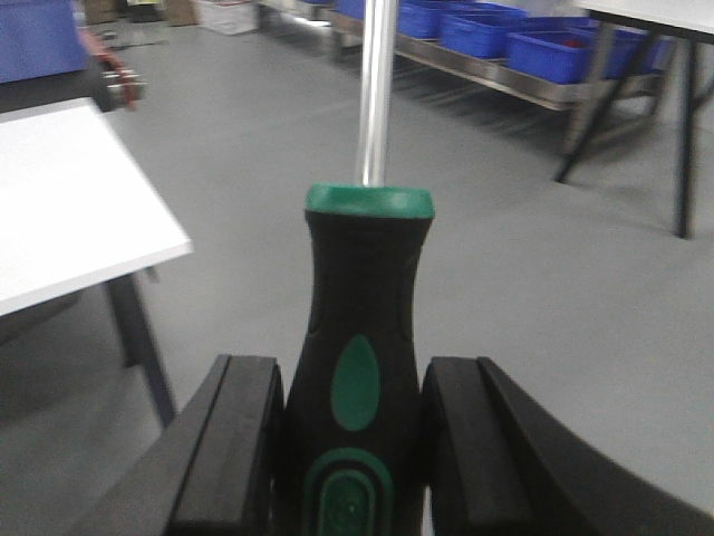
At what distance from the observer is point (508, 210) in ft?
7.34

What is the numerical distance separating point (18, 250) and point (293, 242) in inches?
52.40

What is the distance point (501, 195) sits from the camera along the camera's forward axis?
2.34 meters

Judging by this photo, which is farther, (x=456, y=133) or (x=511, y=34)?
(x=456, y=133)

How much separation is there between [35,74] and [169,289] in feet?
2.71

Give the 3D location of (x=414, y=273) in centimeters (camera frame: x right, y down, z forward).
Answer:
(1.1, 0.5, 10.7)

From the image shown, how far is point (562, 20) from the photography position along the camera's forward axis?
2976 mm

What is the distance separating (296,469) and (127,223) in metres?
0.80

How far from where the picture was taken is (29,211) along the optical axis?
854 mm

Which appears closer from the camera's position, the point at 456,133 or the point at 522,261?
the point at 522,261

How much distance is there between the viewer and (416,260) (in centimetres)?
10.8

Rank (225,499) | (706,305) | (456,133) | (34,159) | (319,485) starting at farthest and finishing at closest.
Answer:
(456,133) → (706,305) → (34,159) → (319,485) → (225,499)

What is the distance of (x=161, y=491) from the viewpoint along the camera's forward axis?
7.2 cm

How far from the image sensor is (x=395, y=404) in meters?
0.10

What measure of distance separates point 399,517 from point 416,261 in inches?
1.85

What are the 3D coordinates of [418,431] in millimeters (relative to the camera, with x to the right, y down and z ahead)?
(12, 34, 103)

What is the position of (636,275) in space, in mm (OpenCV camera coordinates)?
(953, 88, 1884)

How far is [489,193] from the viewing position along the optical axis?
7.708ft

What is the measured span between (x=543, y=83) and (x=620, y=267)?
92.5 cm

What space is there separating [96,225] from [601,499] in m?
0.86

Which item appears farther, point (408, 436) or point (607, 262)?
point (607, 262)

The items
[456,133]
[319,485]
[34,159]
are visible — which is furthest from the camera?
[456,133]

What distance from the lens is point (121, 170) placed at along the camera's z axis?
966 millimetres
